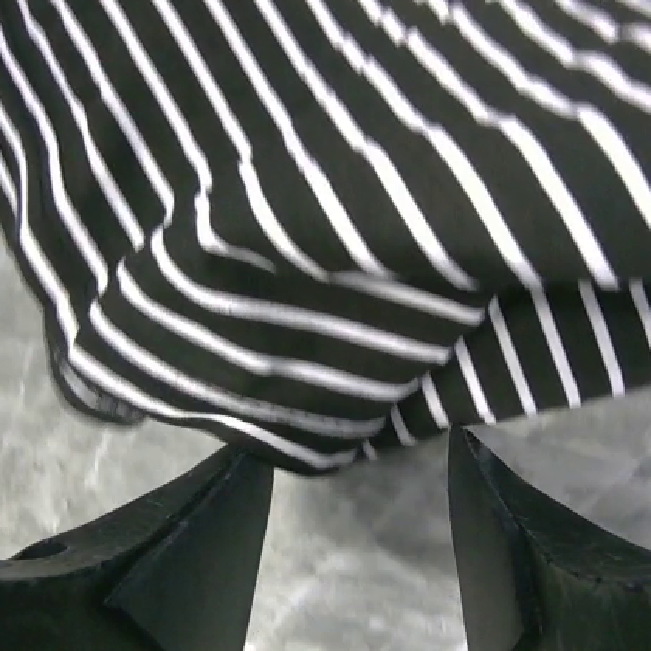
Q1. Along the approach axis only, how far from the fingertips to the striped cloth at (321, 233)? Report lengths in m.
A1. 0.01 m

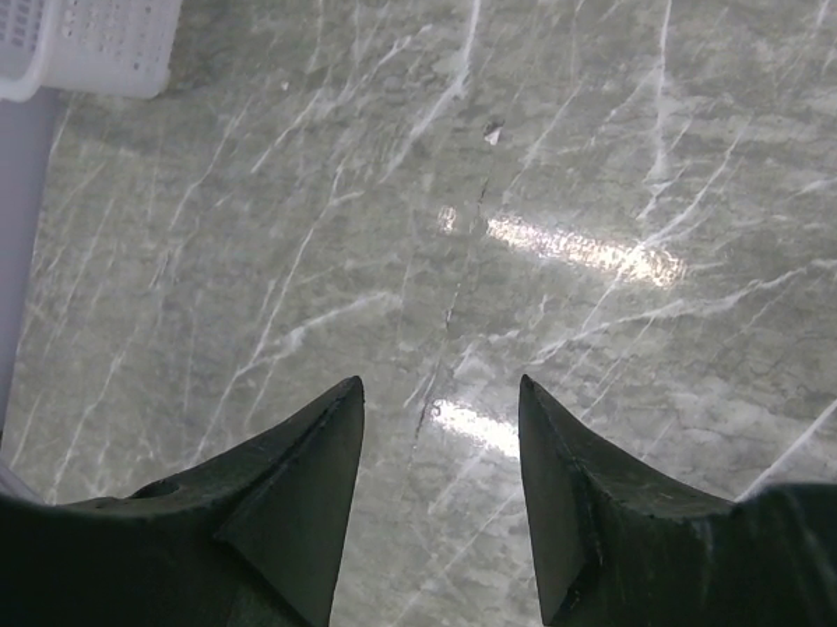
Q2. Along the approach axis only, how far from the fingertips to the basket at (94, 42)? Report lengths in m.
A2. 0.31 m

